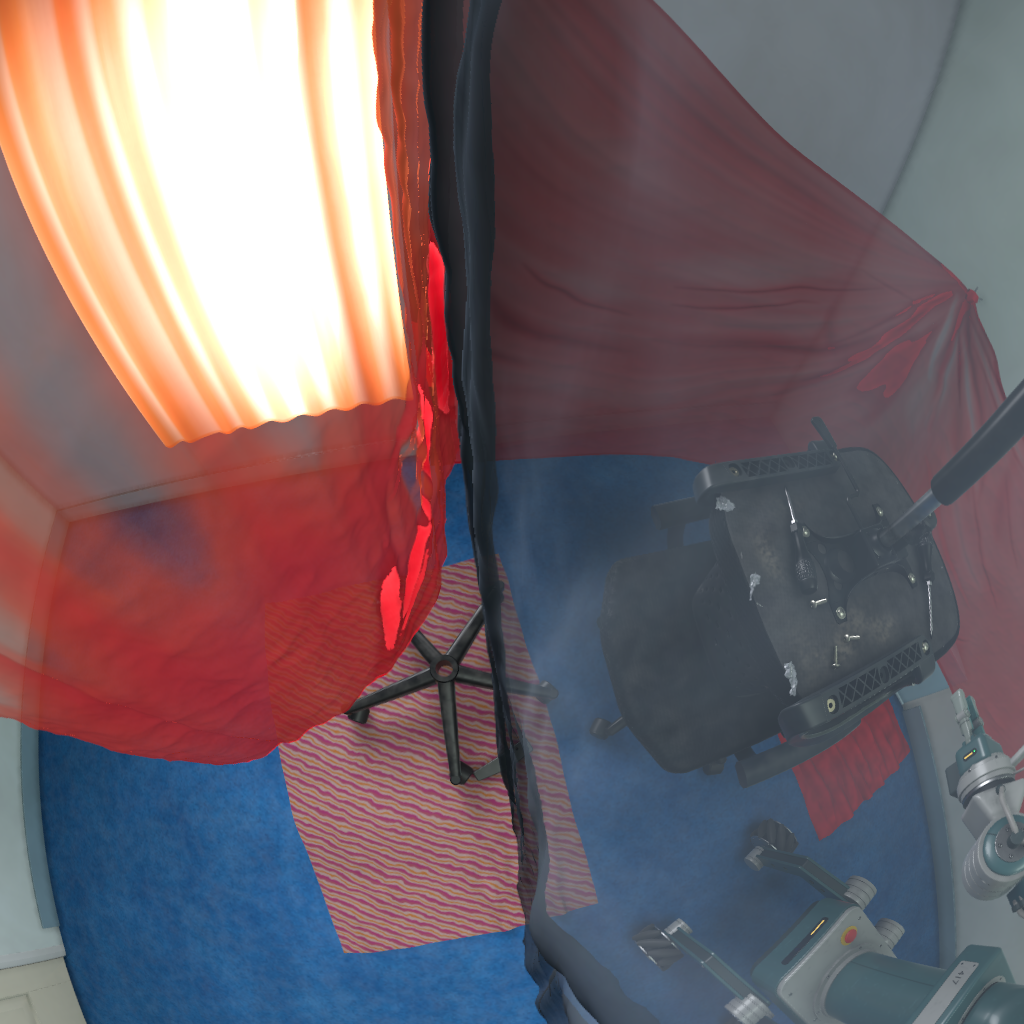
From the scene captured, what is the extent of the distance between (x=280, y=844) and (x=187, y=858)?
1.132 ft

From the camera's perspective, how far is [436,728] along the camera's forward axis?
3.617 feet

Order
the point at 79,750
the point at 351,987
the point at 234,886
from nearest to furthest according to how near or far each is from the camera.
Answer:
the point at 351,987
the point at 234,886
the point at 79,750

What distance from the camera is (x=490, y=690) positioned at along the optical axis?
3.826ft

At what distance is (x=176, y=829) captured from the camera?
84.0 centimetres

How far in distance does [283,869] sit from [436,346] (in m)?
1.437

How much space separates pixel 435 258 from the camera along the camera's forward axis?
842 millimetres

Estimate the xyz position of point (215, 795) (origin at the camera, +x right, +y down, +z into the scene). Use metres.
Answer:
(-0.847, 0.810, 0.923)

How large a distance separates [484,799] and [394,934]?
47.7 cm

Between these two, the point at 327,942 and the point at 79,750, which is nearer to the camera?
the point at 327,942

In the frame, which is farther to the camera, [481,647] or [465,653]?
[481,647]

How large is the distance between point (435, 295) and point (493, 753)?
44.36 inches

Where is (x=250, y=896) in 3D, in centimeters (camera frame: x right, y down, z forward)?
(-72.1, 106.1, 78.0)

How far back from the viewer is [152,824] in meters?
0.828

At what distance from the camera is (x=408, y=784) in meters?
1.017

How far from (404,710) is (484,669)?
0.249 m

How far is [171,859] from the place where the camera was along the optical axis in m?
0.784

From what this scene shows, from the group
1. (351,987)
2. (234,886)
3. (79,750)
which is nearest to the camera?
(351,987)

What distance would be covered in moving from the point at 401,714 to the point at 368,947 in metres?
0.698

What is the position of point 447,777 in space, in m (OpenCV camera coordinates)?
(-0.168, 0.691, 1.035)

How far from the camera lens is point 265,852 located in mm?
863

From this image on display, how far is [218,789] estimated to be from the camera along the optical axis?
0.934 meters

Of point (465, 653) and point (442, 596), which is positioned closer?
point (465, 653)
